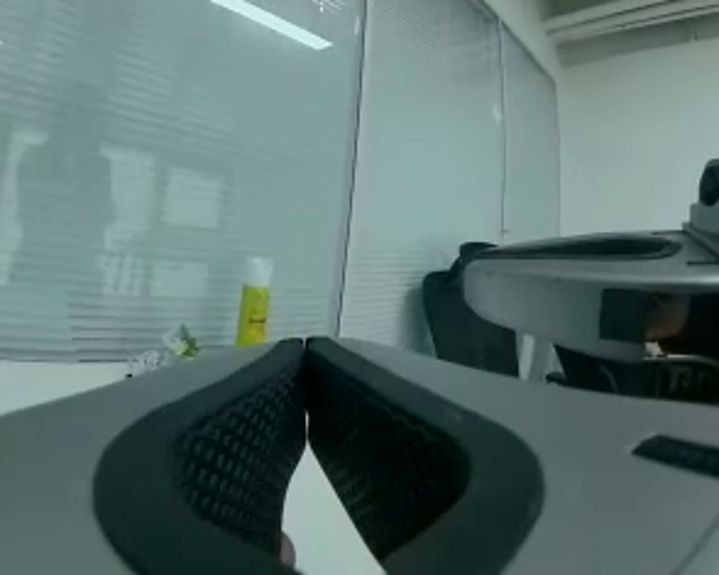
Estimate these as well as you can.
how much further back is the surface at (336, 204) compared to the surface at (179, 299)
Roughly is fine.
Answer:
10 inches.
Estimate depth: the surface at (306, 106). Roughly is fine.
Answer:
34 inches.
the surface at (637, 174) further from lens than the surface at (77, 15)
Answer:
Yes.
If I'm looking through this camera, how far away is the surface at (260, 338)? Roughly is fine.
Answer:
30 inches.
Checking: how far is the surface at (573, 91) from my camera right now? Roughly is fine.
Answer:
97 inches.
